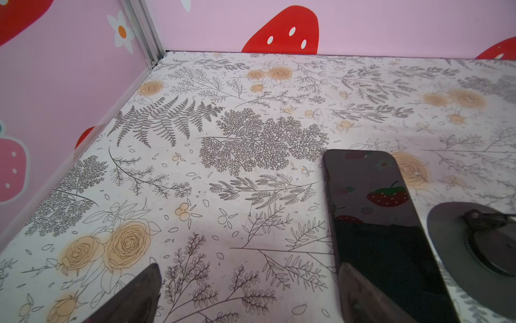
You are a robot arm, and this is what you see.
How far do I need to slide sideways to line up with the phone at (380,241) in cm? Round it. 10 cm right
